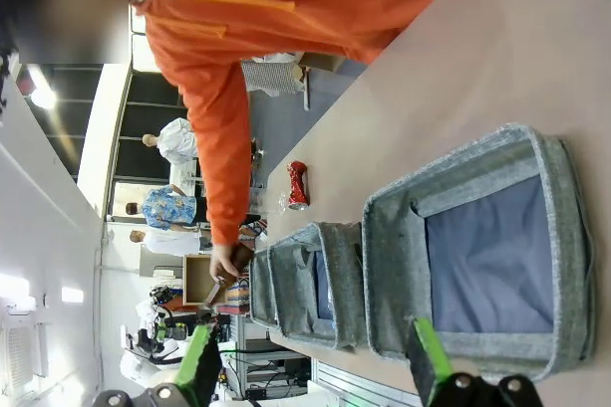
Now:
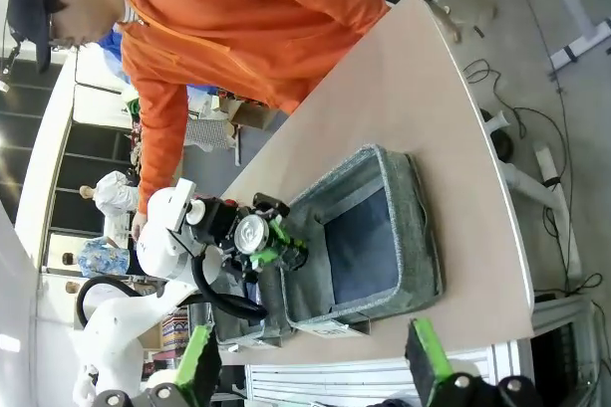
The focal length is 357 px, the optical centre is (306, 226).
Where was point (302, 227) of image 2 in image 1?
[394, 218]
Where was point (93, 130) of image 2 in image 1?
[155, 78]
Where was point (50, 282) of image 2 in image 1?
[115, 230]
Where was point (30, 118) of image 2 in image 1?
[89, 71]
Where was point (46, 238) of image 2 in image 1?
[110, 187]
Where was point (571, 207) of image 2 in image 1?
out of view
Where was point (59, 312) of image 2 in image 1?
[124, 260]
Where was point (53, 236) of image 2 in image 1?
[118, 184]
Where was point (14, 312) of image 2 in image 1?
[77, 264]
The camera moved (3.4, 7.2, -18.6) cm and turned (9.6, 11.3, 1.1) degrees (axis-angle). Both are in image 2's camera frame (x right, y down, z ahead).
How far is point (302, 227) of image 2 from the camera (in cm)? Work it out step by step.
Match in image 1: (394, 218)
Lens distortion: small
Without the rotation = (394, 218) rotated by (-9.6, -11.3, -1.1) degrees = (323, 277)
Disparity in y = 277 - 227 = 50 px
Pixels from centre = 277 - 226 = 51 px
Depth = (focal length × move down - pixels from centre × move ahead) / disparity = (357 × 7.2 - 51 × (-18.6)) / 50 = (2570.4 - (-948.6)) / 50 = 3519 / 50 = 70.4 cm
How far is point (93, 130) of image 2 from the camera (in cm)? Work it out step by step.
Match in image 1: (155, 78)
Lens distortion: too large to triangulate
Depth ≈ 603.5 cm
